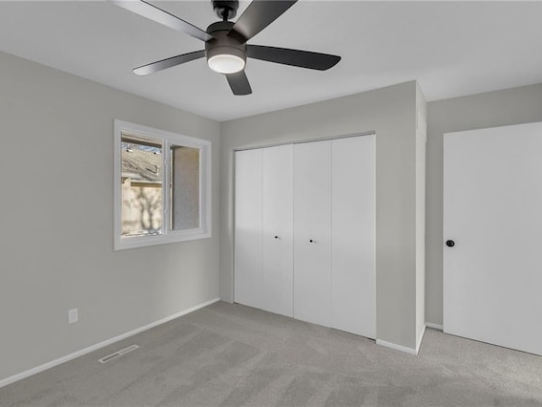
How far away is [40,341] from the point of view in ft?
7.92

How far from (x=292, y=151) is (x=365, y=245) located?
1.33 metres

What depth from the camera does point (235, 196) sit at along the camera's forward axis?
412cm

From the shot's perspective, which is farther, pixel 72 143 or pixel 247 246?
pixel 247 246

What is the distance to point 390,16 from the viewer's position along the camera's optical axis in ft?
6.03

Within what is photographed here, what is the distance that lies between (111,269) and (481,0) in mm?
3440

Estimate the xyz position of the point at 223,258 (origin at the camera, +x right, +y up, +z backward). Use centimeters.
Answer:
(-65, -75, -417)

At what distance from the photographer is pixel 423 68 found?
252cm

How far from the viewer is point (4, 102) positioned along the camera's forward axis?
2215 millimetres

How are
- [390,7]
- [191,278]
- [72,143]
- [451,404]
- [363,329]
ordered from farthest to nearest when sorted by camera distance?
1. [191,278]
2. [363,329]
3. [72,143]
4. [451,404]
5. [390,7]

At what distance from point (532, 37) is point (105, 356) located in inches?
160

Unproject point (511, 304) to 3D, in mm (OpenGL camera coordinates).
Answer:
(2247, -941, -2909)

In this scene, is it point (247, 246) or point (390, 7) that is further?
point (247, 246)

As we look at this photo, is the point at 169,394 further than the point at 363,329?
No

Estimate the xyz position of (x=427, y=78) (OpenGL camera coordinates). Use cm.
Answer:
(137, 110, -273)

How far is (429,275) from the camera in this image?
3.34 m

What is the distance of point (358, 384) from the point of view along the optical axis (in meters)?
2.29

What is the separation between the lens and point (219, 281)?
165 inches

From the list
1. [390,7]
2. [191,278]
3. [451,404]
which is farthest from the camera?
[191,278]

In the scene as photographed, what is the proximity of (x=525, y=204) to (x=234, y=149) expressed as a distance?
316 cm

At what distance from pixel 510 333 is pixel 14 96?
15.4ft

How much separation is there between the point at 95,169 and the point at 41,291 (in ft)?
3.68

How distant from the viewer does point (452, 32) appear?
6.54 ft
